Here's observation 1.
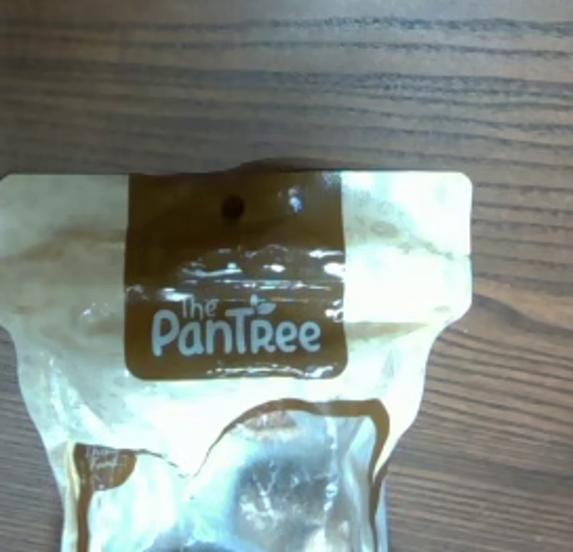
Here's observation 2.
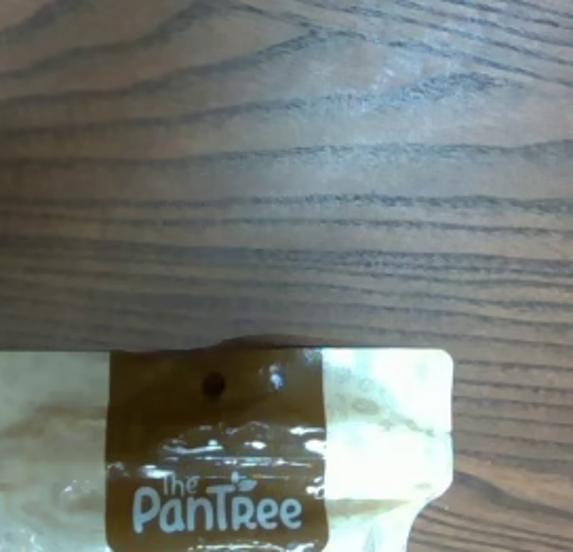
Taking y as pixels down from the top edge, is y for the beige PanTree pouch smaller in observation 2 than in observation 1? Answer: no
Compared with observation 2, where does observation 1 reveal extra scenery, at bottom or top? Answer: bottom
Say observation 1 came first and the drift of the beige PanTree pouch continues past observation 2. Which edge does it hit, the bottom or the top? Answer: the bottom
